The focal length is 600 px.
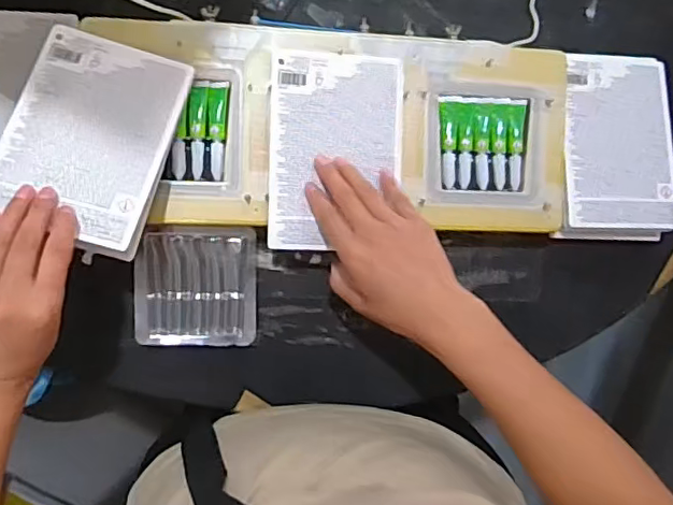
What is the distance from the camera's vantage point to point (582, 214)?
0.565m

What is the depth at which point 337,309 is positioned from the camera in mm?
565

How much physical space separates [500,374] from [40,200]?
0.352 metres

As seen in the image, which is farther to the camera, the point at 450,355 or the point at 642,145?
the point at 642,145

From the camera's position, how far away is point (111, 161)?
0.459 m

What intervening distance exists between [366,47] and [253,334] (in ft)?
0.897

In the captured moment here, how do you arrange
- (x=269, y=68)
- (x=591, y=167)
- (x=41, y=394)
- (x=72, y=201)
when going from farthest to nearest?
(x=41, y=394), (x=591, y=167), (x=269, y=68), (x=72, y=201)

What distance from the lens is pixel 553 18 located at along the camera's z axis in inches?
23.42

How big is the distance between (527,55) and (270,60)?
23.1 cm

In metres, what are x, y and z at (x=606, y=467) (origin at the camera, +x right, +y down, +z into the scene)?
(0.182, 0.145, 0.407)

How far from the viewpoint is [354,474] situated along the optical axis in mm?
424

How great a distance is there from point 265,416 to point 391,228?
20.0 centimetres

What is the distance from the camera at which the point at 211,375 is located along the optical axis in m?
0.549

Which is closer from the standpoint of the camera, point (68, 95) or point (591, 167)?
point (68, 95)

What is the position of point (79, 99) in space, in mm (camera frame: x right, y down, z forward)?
(-201, -120, 472)

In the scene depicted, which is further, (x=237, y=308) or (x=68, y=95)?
(x=237, y=308)

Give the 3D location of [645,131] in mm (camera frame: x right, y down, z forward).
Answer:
(301, -118, 587)

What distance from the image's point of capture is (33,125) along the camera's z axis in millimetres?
458

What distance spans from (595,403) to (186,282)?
1.157 m

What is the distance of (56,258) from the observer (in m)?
0.405

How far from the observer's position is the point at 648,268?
617mm

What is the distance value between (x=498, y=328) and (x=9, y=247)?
0.350 m

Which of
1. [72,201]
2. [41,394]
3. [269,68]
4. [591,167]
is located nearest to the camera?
[72,201]
